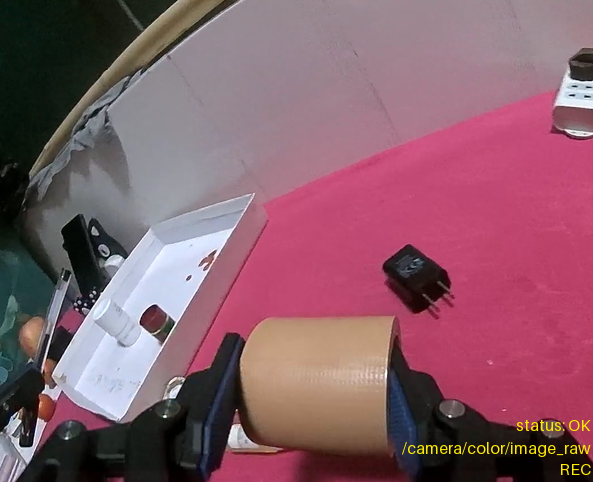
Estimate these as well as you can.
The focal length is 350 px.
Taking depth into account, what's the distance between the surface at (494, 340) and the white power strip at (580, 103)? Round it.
approx. 24 cm
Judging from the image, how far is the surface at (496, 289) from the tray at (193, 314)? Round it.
approx. 26 cm
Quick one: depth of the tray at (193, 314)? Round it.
approx. 32 cm
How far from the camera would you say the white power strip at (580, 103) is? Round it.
approx. 22 cm
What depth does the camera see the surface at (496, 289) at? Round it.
approx. 19 cm
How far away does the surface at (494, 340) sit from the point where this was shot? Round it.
approx. 17 cm
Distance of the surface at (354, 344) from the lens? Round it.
approx. 10 cm
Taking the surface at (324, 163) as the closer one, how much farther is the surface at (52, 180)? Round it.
approx. 9 cm
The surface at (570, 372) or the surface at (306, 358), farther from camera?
the surface at (570, 372)
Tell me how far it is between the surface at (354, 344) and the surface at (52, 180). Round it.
approx. 66 cm
